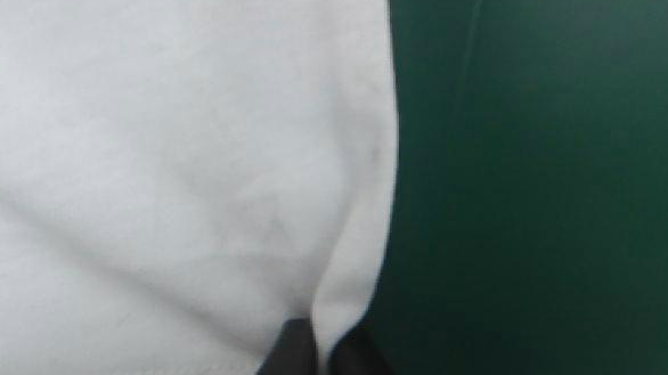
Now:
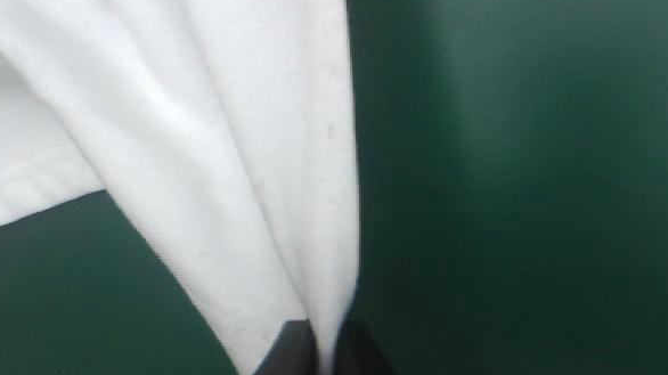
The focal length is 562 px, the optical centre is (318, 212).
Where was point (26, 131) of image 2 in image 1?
out of view
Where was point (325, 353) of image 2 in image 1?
moved
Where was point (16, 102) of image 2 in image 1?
out of view
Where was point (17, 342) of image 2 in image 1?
out of view
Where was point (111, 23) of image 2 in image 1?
out of view
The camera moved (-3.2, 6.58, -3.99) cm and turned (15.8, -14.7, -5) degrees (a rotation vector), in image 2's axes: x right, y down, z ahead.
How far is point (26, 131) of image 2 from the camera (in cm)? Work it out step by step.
Match in image 1: out of view, so can't triangulate
Estimated depth ~ 21.3 cm
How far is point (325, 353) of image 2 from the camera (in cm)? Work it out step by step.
Match in image 1: it moved, so can't triangulate
Estimated depth ~ 11.0 cm
